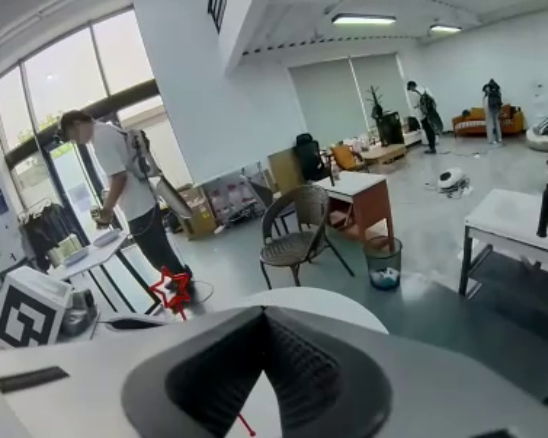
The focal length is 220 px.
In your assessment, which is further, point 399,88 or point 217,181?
point 399,88

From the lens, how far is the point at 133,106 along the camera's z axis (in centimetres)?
323.8

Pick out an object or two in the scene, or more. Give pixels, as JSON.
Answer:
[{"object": "star", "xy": [169, 290]}]

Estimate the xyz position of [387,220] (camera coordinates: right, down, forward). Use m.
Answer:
(1.032, 0.025, 1.877)

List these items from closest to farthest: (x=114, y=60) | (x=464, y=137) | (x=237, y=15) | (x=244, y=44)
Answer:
(x=237, y=15)
(x=244, y=44)
(x=114, y=60)
(x=464, y=137)

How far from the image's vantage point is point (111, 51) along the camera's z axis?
2.738 metres

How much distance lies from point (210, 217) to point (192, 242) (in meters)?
0.468

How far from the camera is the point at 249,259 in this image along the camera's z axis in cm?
239.8

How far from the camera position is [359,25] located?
305.2 centimetres

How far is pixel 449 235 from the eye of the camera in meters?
1.875

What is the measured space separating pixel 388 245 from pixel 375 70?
16.077 feet

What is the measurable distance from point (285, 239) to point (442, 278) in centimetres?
130.0

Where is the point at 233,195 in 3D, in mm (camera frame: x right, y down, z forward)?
(-662, -375, 3493)

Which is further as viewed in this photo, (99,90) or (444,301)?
(99,90)

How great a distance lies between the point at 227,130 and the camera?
366.7 cm

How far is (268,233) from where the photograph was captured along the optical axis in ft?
5.126

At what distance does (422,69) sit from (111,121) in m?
7.169

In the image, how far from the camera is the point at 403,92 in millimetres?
4551
